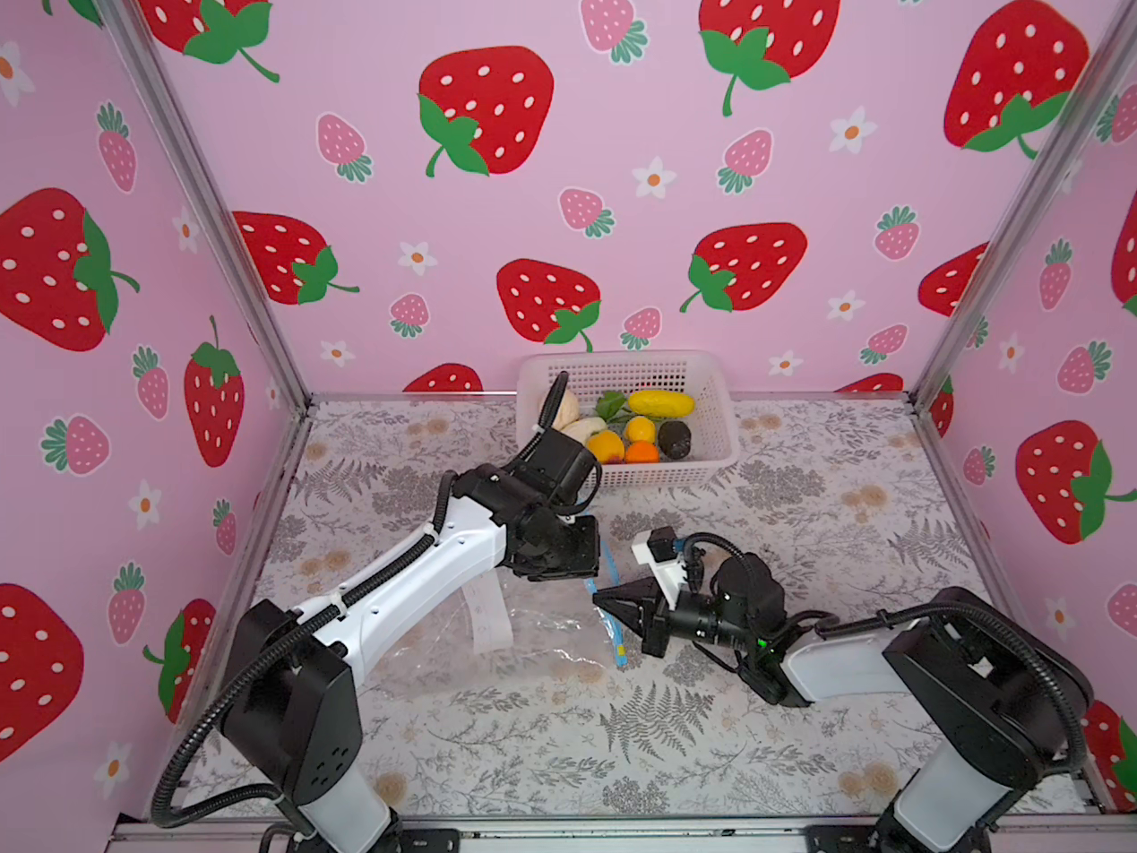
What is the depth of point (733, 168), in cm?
94.7
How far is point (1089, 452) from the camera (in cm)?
87.2
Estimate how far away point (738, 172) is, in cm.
95.2
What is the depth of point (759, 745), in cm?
84.7
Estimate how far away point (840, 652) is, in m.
0.61
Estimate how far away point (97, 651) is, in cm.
73.6
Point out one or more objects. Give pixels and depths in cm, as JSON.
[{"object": "yellow toy lemon", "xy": [640, 430], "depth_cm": 113.6}, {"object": "orange toy tangerine", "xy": [640, 451], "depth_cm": 110.8}, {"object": "yellow toy banana", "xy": [653, 403], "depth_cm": 116.8}]
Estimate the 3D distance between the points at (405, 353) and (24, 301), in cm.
58.9
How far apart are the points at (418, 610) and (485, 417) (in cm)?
71.8
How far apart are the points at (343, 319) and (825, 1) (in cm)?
84.0
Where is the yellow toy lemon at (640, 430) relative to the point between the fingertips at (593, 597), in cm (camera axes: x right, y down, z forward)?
8.8, -22.5, 30.7
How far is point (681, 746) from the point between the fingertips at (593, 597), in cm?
22.9
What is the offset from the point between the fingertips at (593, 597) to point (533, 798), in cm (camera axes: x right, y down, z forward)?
-7.5, 24.4, -2.1
